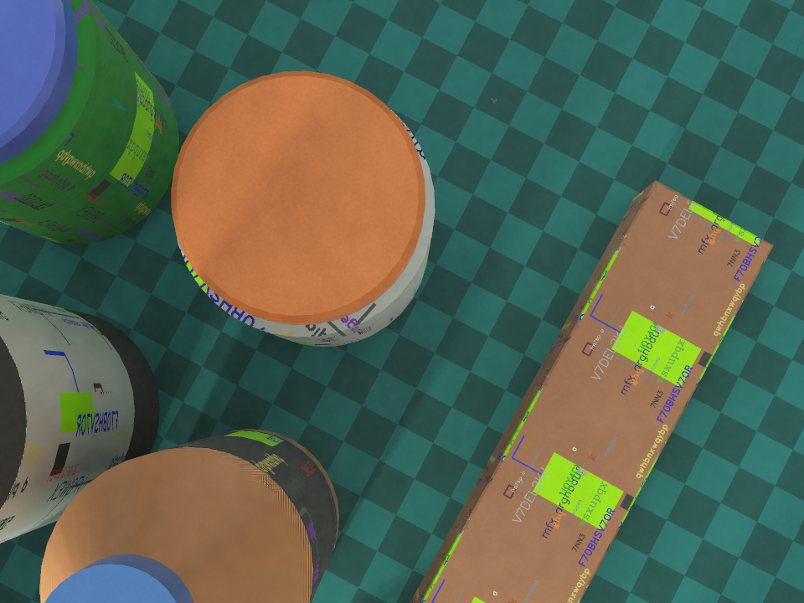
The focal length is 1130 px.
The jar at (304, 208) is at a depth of 31 cm.
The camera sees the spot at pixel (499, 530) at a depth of 38 cm.
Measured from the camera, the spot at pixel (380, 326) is 40 cm away.
